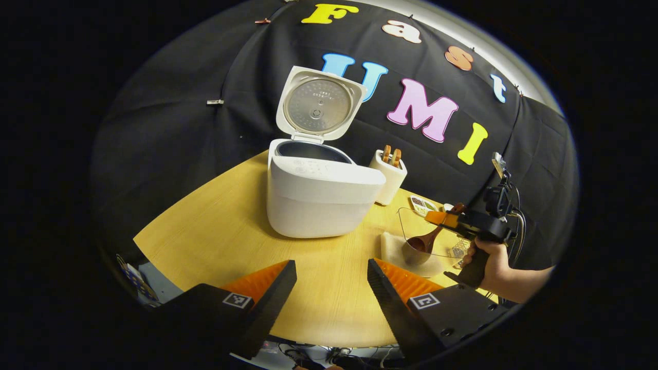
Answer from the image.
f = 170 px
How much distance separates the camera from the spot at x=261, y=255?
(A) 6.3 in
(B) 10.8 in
B
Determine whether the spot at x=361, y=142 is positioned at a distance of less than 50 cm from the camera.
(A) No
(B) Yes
A
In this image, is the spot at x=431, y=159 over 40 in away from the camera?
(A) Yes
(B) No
B
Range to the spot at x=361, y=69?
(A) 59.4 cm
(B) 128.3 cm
A
